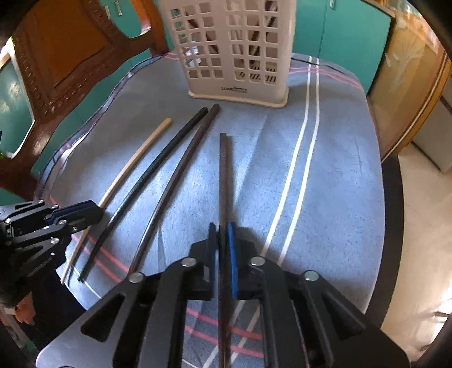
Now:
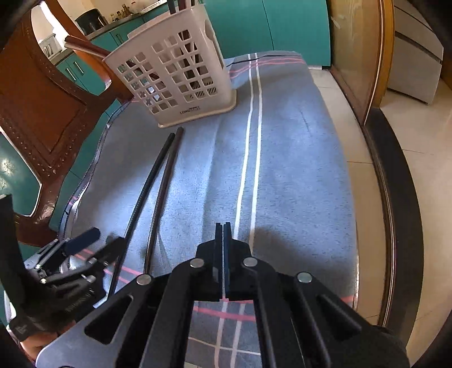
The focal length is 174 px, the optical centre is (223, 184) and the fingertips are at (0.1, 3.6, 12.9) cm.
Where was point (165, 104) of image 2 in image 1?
[209, 72]
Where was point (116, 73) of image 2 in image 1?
[164, 17]
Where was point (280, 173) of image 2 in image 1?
[324, 208]
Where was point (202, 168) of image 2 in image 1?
[235, 165]
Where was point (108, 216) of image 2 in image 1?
[101, 182]
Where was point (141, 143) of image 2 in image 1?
[162, 107]
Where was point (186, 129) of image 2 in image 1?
[223, 110]
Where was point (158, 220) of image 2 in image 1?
[163, 211]
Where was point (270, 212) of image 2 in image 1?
[304, 250]
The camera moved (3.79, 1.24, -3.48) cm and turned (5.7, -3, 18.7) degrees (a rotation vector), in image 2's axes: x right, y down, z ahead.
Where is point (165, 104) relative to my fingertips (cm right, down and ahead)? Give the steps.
Same point in image 1: (209, 72)
Lens distortion: significant, but it mostly cancels in the depth
Without the rotation = (209, 72) rotated by (-5.7, 3, -18.7) degrees = (188, 104)
Disparity in x = 188 - 165 = 23 px
Pixels from centre = 188 - 223 = -35 px
Depth = (focal length × move right - pixels from centre × move ahead) / disparity = (174 × 3.79 - (-35) × (-3.48)) / 23 = (659.46 - 121.8) / 23 = 537.66 / 23 = 23.4 cm
Right of the camera ≈ -8.7 cm
Down from the camera ≈ -12.1 cm
From the fingertips = (right, down, depth) - fingertips = (-8.7, -12.1, 23.4) - (0.1, 3.6, 12.9) = (-8.8, -15.7, 10.5) cm
Between the fingers? no
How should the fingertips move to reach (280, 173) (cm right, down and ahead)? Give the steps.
Same point in image 1: (324, 208)
Lens distortion: too large to triangulate
Depth ≈ 14.7 cm
Right of the camera ≈ 5.0 cm
Down from the camera ≈ -0.9 cm
From the fingertips = (right, down, depth) - fingertips = (5.0, -0.9, 14.7) - (0.1, 3.6, 12.9) = (4.9, -4.5, 1.8) cm
Between the fingers? no
